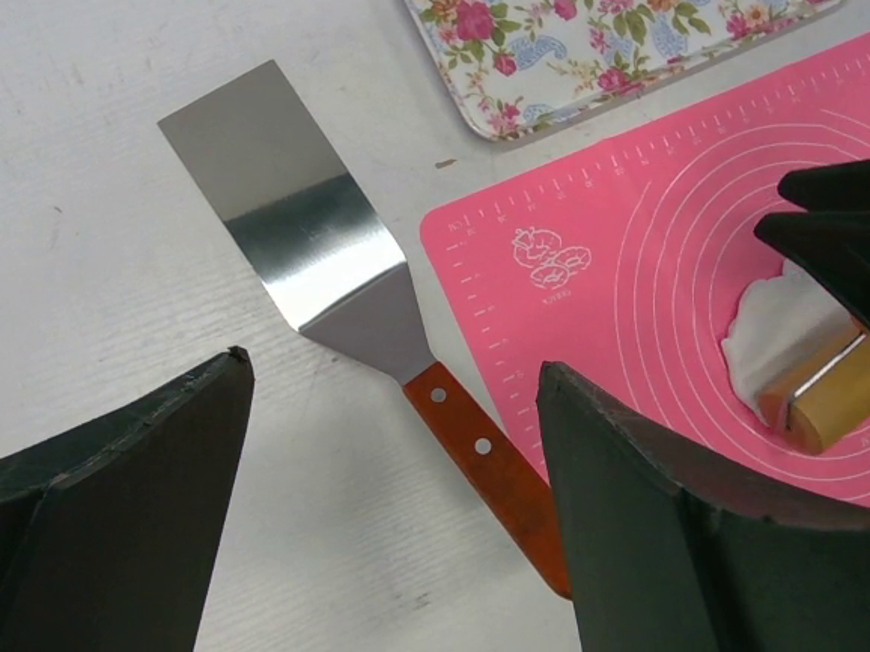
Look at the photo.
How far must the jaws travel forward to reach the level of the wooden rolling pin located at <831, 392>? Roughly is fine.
Approximately 0.09 meters.
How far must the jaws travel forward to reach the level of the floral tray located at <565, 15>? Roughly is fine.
Approximately 0.29 meters.
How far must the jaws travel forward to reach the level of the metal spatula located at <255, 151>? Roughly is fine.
Approximately 0.20 meters.
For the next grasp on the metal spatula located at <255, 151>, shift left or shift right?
Left.
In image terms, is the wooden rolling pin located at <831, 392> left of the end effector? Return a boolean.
False
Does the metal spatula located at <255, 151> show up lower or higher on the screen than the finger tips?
Higher.
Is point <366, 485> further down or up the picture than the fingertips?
Down.
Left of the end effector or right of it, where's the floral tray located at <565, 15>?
Right.
